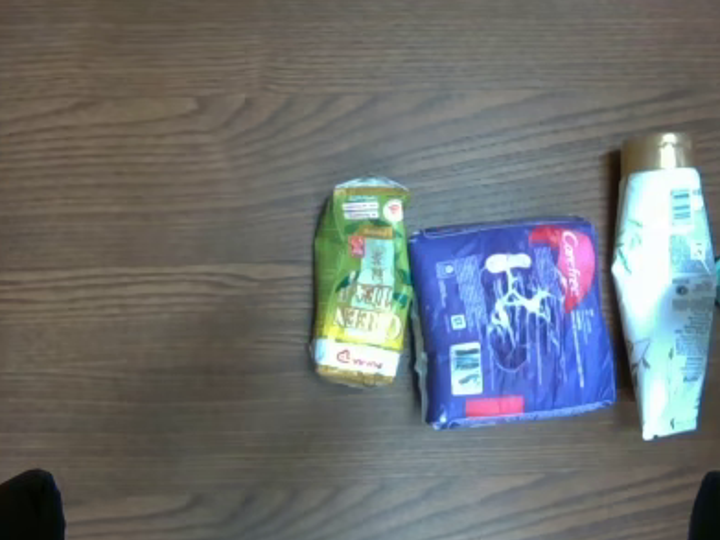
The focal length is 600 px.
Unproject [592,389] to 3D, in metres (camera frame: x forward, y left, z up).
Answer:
(0.376, -0.148, -0.076)

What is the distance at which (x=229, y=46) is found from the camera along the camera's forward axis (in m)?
0.445

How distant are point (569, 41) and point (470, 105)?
0.093 m

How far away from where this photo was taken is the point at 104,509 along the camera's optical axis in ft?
1.353

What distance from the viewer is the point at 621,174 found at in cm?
43.1

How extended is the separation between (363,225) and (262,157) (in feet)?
0.329

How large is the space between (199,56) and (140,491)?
0.315m

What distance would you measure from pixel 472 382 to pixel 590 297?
9.4cm

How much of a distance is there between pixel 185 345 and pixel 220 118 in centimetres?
16.6

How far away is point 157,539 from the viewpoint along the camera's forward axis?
0.412 m

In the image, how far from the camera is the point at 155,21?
44.5cm

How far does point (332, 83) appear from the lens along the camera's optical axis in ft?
1.464

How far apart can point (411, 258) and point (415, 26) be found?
0.610 ft

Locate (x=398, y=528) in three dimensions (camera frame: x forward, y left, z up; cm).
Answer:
(42.0, -2.8, -18.5)

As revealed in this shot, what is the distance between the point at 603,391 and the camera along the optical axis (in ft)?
1.236

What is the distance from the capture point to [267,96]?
44.3 centimetres

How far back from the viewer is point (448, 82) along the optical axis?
1.477 ft

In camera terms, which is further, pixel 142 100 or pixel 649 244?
pixel 142 100

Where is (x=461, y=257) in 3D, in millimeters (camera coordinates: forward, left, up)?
(381, -65, 8)

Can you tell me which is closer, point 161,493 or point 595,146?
point 161,493
